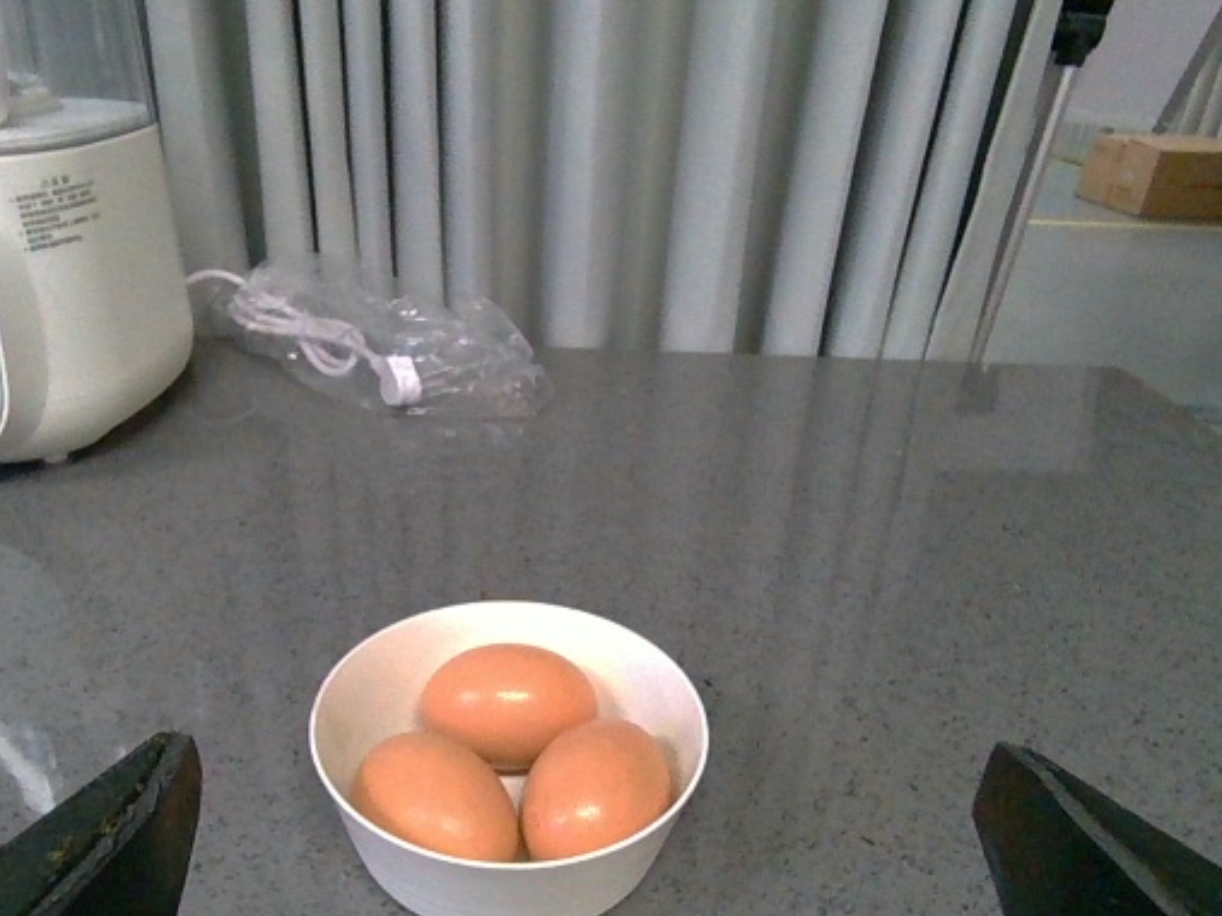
**Question:** Which would take less wrapping paper to cover completely, the egg @ [598, 784] or the round white bowl @ [367, 697]?
**Answer:** the egg

**Question:** Swinging the camera to the right, is the round white bowl @ [367, 697] lost from view later or earlier than the middle of the current shot?
**Answer:** earlier

